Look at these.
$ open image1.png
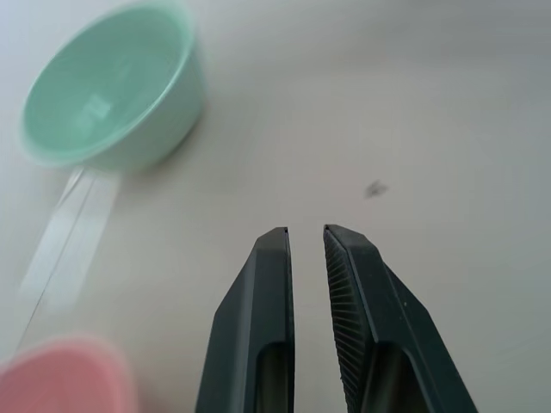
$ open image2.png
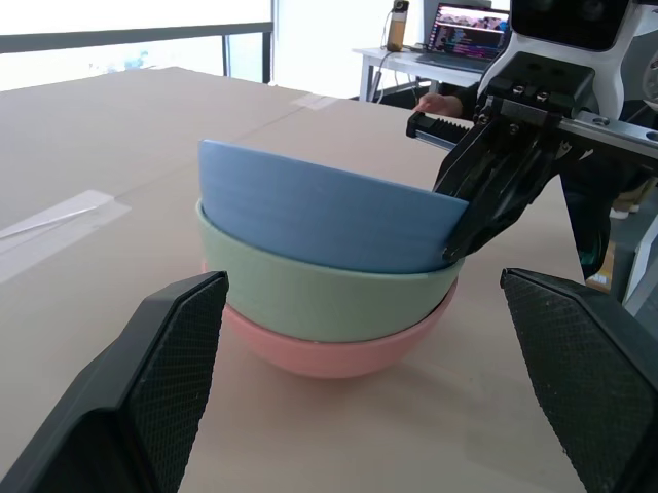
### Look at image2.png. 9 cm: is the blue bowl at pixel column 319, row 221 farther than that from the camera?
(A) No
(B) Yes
(B)

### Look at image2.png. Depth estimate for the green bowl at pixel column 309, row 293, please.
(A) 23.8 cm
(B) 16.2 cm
(B)

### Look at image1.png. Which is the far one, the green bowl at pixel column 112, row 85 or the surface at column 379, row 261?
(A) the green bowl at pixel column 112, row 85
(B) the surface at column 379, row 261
(A)

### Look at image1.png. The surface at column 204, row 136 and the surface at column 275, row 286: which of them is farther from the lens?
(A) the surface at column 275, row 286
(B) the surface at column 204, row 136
(B)

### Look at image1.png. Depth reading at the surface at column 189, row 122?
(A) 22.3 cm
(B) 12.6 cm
(A)

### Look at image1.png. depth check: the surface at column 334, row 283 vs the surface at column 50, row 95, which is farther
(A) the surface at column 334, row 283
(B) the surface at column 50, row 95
(B)

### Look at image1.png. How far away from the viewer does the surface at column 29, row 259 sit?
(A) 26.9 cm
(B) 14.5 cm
(A)

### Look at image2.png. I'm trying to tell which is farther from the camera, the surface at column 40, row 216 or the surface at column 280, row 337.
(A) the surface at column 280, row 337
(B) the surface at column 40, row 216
(B)

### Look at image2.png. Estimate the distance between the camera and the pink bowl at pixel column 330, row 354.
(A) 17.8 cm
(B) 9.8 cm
(A)

